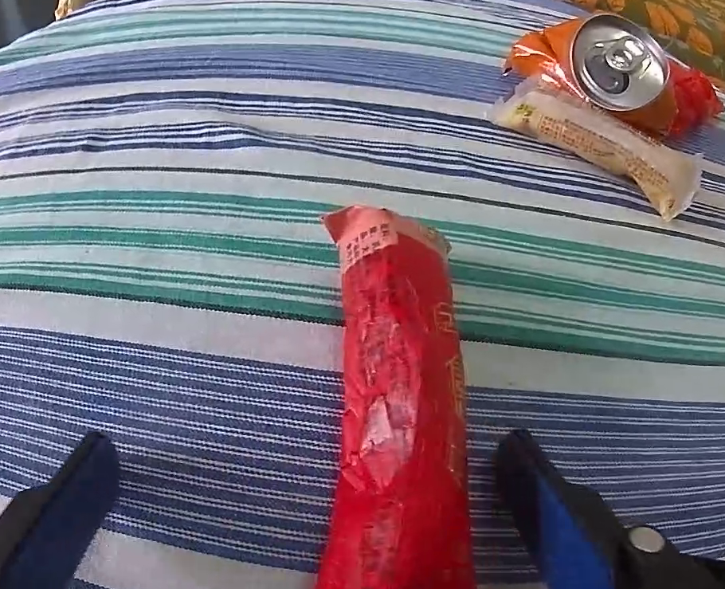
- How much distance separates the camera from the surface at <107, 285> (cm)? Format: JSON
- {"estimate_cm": 13.8}
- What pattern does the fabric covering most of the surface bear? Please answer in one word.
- Striped
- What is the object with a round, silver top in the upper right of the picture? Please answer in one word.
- Can
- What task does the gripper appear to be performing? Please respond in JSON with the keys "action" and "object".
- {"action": "grasp", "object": "long red wrapper"}
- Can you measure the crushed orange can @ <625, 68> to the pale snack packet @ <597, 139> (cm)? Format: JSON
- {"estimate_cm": 4.5}
